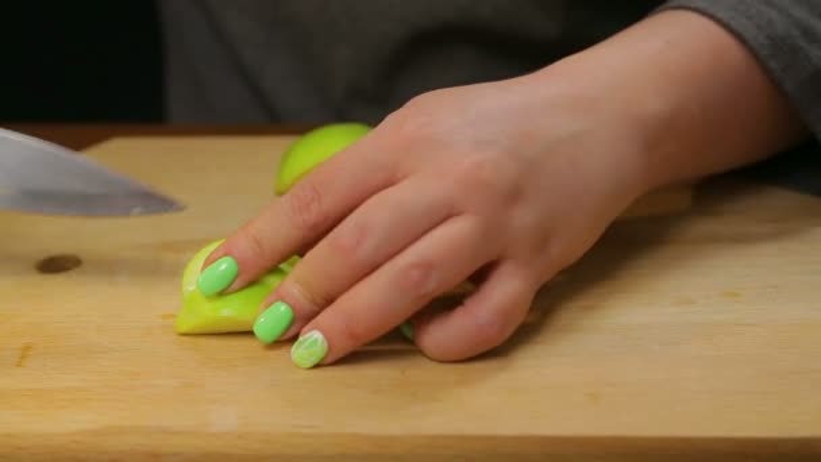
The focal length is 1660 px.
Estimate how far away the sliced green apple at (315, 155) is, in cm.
60.0
